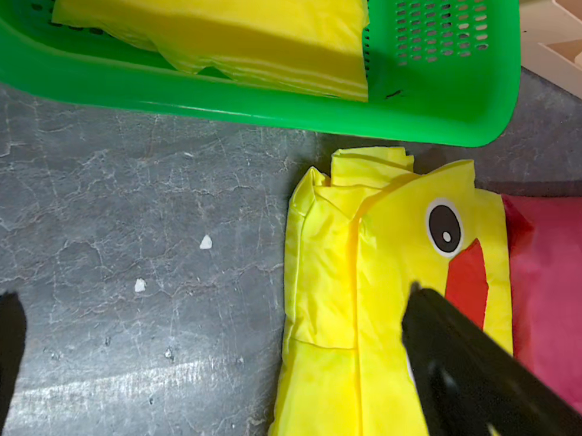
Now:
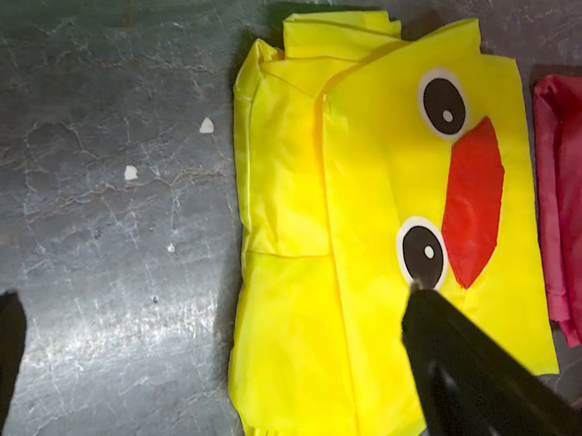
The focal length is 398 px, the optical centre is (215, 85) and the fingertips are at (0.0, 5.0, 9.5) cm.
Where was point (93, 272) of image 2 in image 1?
[101, 376]
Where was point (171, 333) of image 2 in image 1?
[162, 433]
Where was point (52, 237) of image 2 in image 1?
[70, 343]
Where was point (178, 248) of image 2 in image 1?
[174, 354]
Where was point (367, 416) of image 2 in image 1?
out of view
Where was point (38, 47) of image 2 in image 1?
[74, 176]
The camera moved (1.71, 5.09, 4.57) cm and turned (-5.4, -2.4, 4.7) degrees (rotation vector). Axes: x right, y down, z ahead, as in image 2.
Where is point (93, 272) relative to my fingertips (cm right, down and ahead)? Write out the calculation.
Same point in image 1: (101, 376)
Lens distortion: small, but non-square pixels can throw off triangulation
Depth by eye ~ 19.4 cm
Right of the camera ~ -6.0 cm
Down from the camera ~ 8.5 cm
From the fingertips = (right, down, depth) - fingertips = (-6.0, 8.5, 19.4) - (0.0, 5.0, 9.5) = (-6.0, 3.5, 9.9) cm
Would the fingertips close on that exact spot? no
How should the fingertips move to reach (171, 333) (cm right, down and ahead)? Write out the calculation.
Same point in image 1: (162, 433)
Lens distortion: small, but non-square pixels can throw off triangulation
Depth by eye ~ 20.9 cm
Right of the camera ~ -2.3 cm
Down from the camera ~ 12.2 cm
From the fingertips = (right, down, depth) - fingertips = (-2.3, 12.2, 20.9) - (0.0, 5.0, 9.5) = (-2.3, 7.2, 11.4) cm
Would the fingertips close on that exact spot? no
